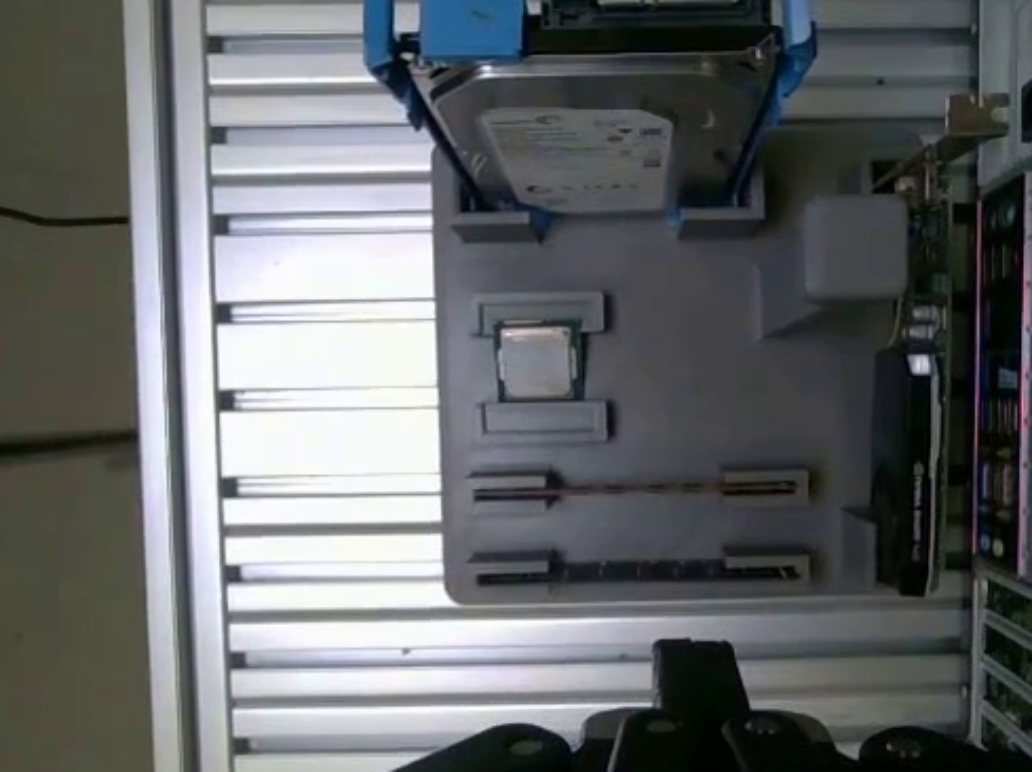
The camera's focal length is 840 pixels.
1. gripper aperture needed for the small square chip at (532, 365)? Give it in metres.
About 0.035 m
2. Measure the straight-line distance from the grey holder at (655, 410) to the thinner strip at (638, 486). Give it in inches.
About 1.3 in
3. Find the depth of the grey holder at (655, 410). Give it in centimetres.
About 36.7 cm
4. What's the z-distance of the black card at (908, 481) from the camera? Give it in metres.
About 0.301 m
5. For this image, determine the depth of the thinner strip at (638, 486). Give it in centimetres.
About 36.6 cm
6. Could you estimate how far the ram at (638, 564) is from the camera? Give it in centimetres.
About 36.9 cm
